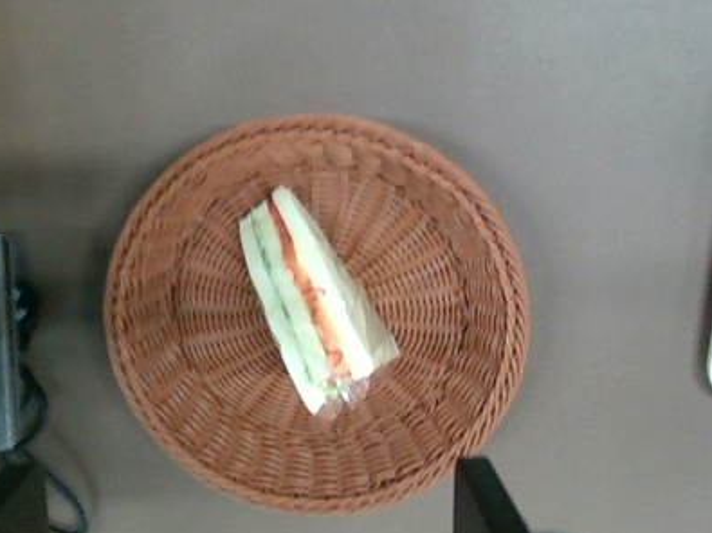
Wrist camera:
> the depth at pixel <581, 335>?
54.2 centimetres
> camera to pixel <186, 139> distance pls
50.3 centimetres
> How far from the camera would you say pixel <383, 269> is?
50.3 centimetres
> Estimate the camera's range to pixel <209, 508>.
59.1 centimetres
